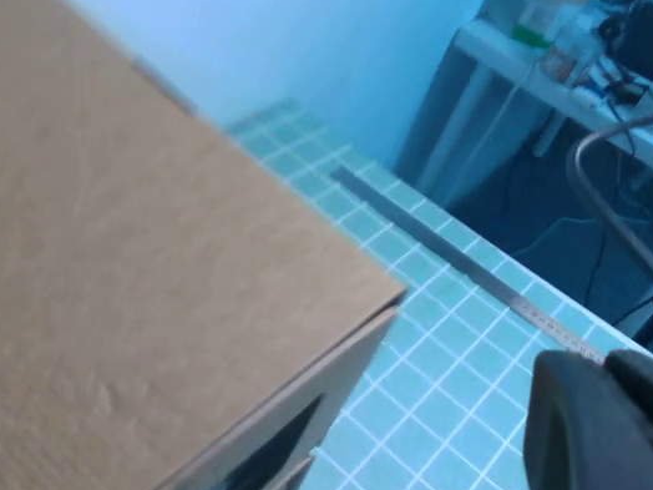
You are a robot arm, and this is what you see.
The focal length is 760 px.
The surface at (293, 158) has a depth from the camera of thirty-four inches.
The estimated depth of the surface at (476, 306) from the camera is thirty-one inches.
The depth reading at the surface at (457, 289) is thirty-one inches.
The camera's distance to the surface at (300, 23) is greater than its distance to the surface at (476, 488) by eight inches.
